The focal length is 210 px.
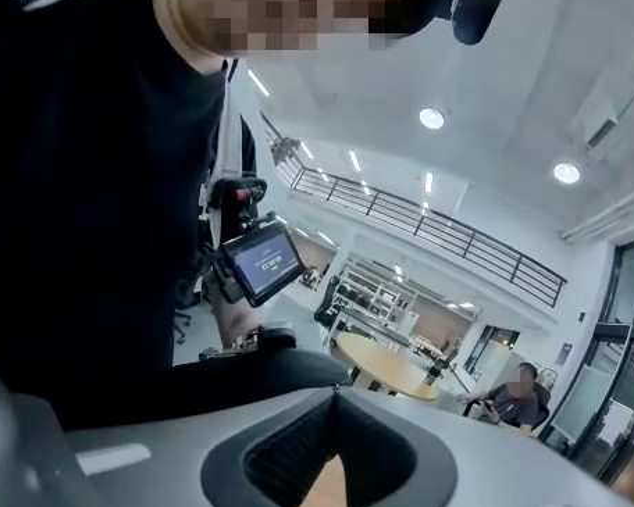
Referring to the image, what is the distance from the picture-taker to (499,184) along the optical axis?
3.392 metres

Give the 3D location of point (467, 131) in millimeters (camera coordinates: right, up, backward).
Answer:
(2692, 2379, -3127)

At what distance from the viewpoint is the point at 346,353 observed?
1473 mm

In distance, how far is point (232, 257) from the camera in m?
0.274

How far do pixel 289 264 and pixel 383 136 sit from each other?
16.180ft

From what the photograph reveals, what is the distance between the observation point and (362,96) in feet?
12.256

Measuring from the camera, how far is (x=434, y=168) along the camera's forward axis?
4.141 m

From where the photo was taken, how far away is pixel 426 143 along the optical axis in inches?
150.80

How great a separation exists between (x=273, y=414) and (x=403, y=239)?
184.42 inches

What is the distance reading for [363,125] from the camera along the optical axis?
4.286 m

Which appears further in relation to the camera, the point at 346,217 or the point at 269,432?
the point at 346,217

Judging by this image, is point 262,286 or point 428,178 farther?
point 428,178

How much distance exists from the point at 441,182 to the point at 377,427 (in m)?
5.280

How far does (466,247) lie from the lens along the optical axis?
3705mm

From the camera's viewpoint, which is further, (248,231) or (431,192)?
(431,192)

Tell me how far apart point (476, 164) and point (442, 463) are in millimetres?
5022

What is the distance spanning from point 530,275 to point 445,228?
207.5cm

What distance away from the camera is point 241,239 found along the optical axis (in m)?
0.290

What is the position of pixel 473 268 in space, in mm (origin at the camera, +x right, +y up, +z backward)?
(3132, -221, -3564)

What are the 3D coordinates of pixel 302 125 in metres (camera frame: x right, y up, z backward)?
(-0.408, 3.259, -5.074)

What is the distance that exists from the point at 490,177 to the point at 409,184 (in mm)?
1852

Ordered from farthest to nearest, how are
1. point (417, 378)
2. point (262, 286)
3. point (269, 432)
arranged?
point (417, 378) → point (262, 286) → point (269, 432)

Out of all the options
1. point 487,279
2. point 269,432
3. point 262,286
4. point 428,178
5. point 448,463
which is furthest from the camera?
point 428,178
